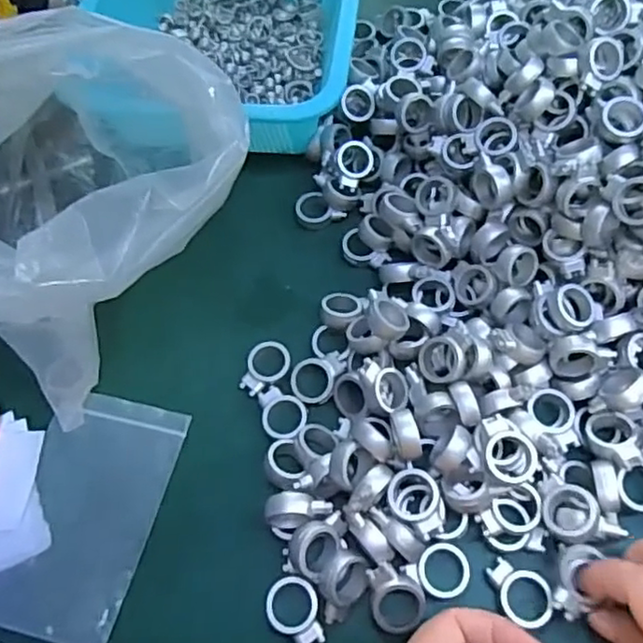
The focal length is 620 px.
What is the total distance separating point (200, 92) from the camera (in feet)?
0.990

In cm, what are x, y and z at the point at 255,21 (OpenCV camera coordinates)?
(-5.4, -24.5, 49.5)

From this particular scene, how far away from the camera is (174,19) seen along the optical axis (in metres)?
0.497

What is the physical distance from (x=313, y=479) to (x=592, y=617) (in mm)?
148

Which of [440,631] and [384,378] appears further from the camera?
[384,378]

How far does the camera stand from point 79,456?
14.52 inches

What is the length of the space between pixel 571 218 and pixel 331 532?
0.719 ft

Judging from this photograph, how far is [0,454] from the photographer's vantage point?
0.371 metres

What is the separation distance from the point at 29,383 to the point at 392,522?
0.228 m

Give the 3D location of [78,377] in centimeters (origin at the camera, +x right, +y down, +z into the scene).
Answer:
(-14.3, 3.2, 37.5)

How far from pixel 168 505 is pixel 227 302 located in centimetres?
12.1

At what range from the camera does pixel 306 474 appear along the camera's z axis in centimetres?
33.5

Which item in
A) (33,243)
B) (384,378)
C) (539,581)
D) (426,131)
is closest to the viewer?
(33,243)

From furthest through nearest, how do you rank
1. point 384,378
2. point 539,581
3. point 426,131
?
point 426,131
point 384,378
point 539,581

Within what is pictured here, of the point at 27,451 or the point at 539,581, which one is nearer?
the point at 539,581

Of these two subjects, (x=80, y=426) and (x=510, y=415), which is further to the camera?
(x=80, y=426)

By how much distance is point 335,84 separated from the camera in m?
0.389

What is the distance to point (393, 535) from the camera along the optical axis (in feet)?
1.033

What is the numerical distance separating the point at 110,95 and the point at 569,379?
1.003 ft

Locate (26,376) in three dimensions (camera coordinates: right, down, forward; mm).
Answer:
(-175, 32, 379)

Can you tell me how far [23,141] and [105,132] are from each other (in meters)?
0.064

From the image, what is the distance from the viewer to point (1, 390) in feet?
1.266

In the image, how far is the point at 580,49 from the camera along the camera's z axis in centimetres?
35.5
